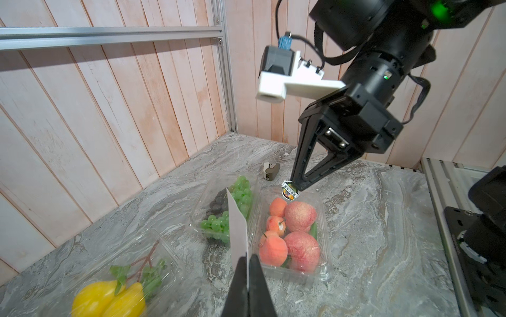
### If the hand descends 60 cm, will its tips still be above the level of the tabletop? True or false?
false

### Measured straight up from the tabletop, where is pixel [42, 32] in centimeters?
37.5 cm

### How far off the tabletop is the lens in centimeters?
33.4 cm

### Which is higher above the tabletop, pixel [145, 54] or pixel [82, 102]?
pixel [145, 54]

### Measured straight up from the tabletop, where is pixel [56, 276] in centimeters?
0.0 cm

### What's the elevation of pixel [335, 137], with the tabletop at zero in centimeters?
24.3 cm

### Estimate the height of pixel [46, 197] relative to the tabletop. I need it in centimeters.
10.4 cm

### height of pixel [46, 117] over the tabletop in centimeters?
24.3 cm

